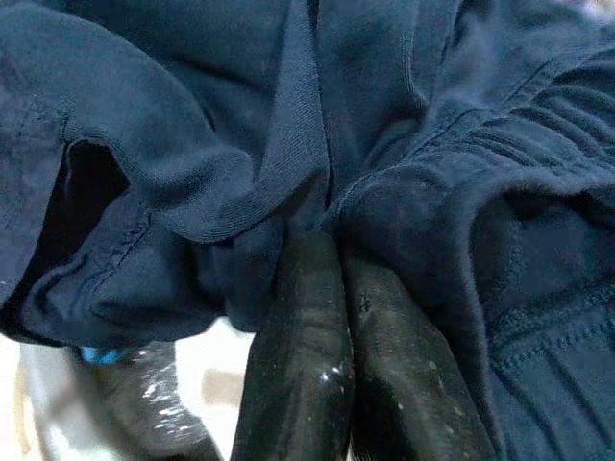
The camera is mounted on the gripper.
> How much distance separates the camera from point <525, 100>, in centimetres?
~10.6 cm
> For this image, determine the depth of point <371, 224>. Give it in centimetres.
~7.1 cm
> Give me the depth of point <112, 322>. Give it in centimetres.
~10.7 cm
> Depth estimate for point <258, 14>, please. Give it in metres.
~0.100 m
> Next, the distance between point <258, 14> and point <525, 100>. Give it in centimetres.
~7.7 cm
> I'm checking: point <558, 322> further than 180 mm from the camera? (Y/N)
N
